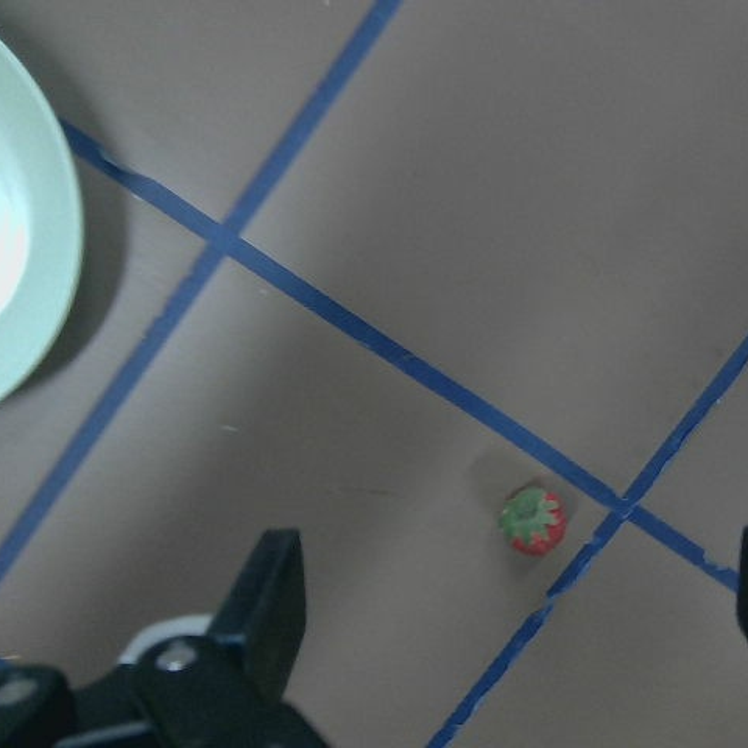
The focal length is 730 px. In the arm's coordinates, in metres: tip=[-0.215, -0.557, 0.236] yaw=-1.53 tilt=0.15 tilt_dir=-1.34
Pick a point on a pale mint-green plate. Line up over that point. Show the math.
Pale mint-green plate: at (19, 214)
Where the gripper would land: (438, 379)
Gap right in the picture: about -0.178 m
Gap up in the picture: about 0.081 m
Picture right, in the arm's axes = (cos(yaw), sin(yaw)) = (cos(-1.53), sin(-1.53)) = (0.041, -0.999)
Picture up, in the arm's axes = (-sin(yaw), cos(yaw)) = (0.999, 0.041)
Move = gap right * picture right + gap up * picture up = -0.178 * (0.041, -0.999) + 0.081 * (0.999, 0.041) = (0.074, 0.181) m
Goal = tip + move = (-0.215, -0.557) + (0.074, 0.181) = (-0.141, -0.376) m
Length of the move = sqrt(0.074^2 + 0.181^2) = 0.196 m
Lined up already (within 0.02 m)? 0.196 >= 0.02, so no
